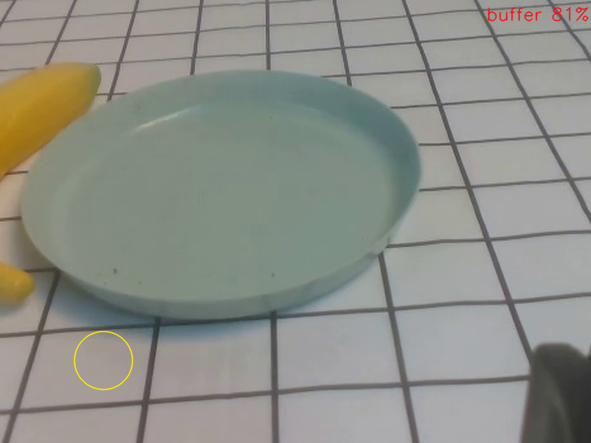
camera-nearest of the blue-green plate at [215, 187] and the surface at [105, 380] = surface at [105, 380]
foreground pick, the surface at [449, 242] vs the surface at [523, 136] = surface at [449, 242]
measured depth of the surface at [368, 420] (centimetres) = 27.0
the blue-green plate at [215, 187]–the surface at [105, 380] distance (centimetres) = 12.3
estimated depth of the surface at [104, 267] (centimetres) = 33.1
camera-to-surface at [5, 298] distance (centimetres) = 31.1
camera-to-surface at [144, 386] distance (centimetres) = 28.2
